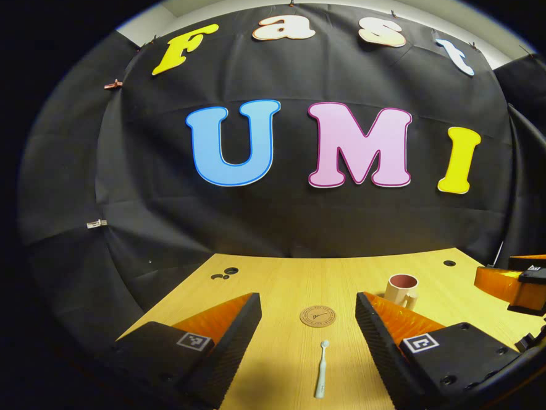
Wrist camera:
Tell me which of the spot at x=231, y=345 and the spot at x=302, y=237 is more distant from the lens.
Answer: I think the spot at x=302, y=237.
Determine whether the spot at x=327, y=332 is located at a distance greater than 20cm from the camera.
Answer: Yes.
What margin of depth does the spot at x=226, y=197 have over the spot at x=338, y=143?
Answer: Something like 11.6cm.
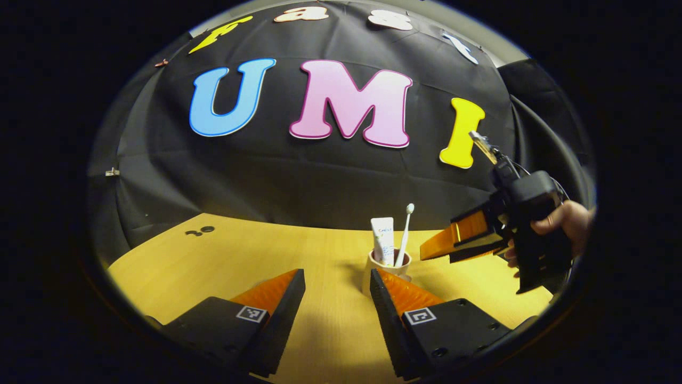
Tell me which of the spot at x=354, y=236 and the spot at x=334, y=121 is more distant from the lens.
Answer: I think the spot at x=354, y=236.
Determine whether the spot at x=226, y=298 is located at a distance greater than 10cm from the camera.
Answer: Yes.
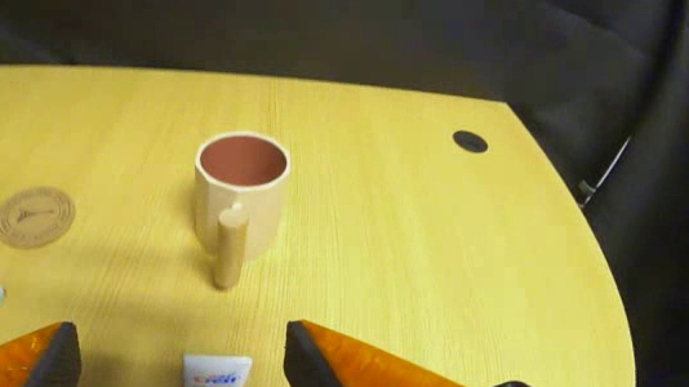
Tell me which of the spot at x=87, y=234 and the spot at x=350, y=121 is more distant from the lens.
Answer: I think the spot at x=350, y=121.
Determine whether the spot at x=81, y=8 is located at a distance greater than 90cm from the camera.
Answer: No.
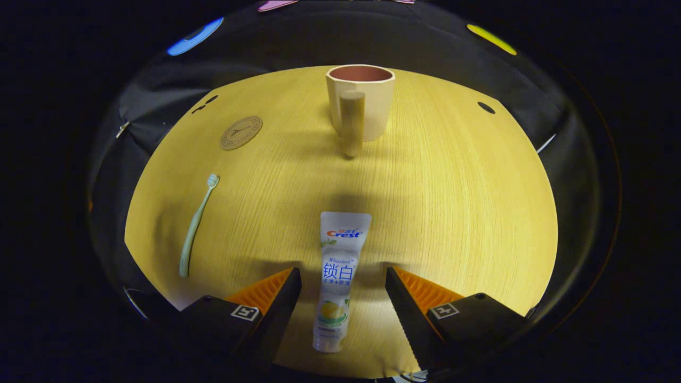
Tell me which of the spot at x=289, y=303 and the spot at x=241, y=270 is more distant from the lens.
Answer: I think the spot at x=241, y=270.
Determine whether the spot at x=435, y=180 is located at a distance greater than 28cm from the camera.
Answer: No.
